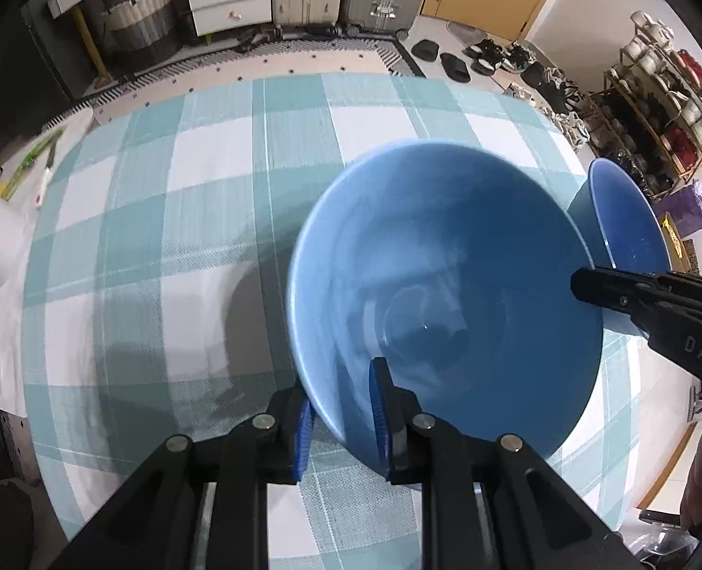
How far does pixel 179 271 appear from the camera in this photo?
18.3cm

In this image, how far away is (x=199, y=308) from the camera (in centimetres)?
17.8

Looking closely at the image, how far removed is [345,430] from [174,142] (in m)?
0.276

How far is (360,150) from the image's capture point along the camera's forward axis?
23.0 centimetres

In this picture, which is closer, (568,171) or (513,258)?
(513,258)

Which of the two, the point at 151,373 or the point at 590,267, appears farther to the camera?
the point at 151,373

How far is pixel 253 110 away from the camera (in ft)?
0.757

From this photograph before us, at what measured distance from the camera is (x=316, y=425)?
0.552 ft

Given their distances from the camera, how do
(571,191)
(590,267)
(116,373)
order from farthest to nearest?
(571,191) → (116,373) → (590,267)

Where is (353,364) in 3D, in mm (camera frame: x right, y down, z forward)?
(1, 42, 150)

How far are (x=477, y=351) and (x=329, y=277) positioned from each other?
0.108 m

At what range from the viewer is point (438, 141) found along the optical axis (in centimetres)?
12.6

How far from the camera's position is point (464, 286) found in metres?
0.184

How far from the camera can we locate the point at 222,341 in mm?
175

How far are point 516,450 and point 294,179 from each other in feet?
0.719

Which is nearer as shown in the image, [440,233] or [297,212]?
[440,233]

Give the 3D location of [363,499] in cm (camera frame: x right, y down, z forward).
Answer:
(1.0, 14.5, 15.7)

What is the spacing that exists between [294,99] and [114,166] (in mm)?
195

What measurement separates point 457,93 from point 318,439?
15.04 inches

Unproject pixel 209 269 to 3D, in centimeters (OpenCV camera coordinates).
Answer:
(-9.9, -1.1, 18.6)

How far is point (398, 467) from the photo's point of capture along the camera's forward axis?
0.065 meters

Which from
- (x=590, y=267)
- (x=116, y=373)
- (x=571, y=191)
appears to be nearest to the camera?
(x=590, y=267)

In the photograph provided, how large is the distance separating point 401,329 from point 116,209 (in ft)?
0.846
